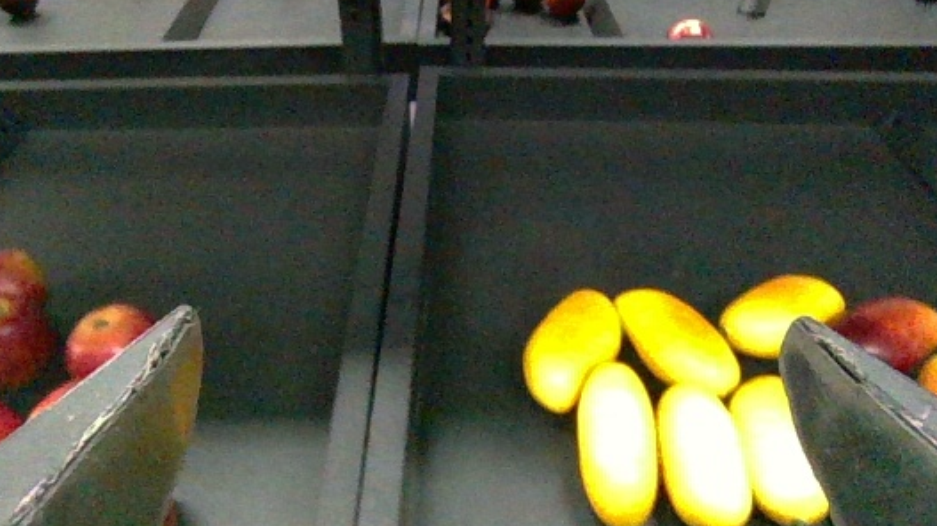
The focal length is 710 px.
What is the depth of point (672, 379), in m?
0.567
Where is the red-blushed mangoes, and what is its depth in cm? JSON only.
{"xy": [895, 333], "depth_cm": 56.4}
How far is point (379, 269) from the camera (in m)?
0.613
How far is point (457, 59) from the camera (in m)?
0.894
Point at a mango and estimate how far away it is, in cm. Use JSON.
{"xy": [619, 446], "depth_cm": 48.1}
